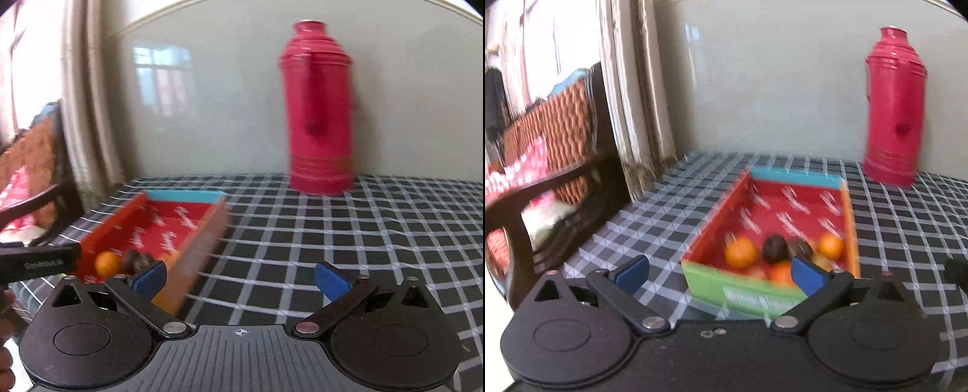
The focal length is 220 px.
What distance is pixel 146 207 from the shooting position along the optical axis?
38.6cm

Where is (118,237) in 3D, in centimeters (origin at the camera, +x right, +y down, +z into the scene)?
(-19.5, 4.6, 31.9)

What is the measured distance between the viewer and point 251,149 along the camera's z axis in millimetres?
568

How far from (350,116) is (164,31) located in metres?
0.555

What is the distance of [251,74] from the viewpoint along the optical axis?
1.583 feet

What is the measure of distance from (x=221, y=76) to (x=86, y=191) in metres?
0.543

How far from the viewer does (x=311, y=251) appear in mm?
284

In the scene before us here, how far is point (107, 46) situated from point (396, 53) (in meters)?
0.879

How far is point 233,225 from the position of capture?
36.4cm

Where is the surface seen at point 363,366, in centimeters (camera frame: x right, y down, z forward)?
(2.9, 3.7, 3.7)

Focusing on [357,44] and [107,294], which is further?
[357,44]

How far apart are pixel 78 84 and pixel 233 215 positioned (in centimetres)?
62.8

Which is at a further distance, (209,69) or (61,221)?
(61,221)

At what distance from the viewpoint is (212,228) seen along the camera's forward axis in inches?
11.63

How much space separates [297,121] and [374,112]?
230 mm

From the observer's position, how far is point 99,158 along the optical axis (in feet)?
1.995

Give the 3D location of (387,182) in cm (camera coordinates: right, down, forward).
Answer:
(34.2, -6.1, 44.3)

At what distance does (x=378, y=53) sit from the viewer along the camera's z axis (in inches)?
14.36

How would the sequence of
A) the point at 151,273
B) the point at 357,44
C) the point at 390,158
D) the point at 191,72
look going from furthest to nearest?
the point at 191,72, the point at 390,158, the point at 357,44, the point at 151,273

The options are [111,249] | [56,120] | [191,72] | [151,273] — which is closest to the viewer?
[151,273]

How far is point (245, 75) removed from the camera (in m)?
0.488

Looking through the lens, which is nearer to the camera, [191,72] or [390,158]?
[390,158]

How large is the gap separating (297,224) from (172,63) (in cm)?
54.4
